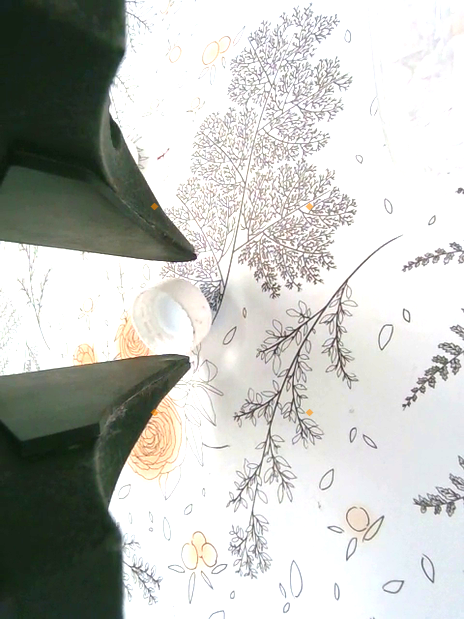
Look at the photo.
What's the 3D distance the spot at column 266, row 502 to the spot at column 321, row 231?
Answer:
Around 0.100 m
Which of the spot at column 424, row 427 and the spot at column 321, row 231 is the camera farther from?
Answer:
The spot at column 321, row 231
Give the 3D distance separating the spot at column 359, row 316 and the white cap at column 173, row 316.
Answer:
Around 0.069 m
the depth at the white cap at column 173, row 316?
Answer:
Around 0.149 m
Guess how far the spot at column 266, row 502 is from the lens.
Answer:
Around 0.137 m
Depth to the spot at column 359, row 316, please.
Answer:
Around 0.128 m
